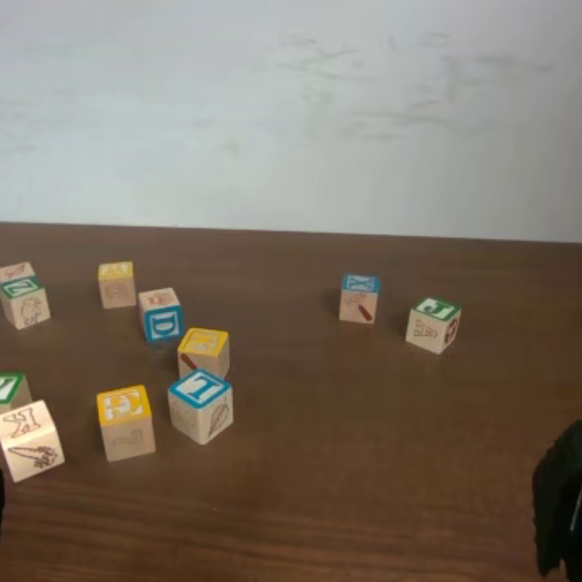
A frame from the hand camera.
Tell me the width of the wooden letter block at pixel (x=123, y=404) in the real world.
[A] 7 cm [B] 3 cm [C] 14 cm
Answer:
B
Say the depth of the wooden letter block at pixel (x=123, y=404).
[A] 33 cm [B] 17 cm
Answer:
A
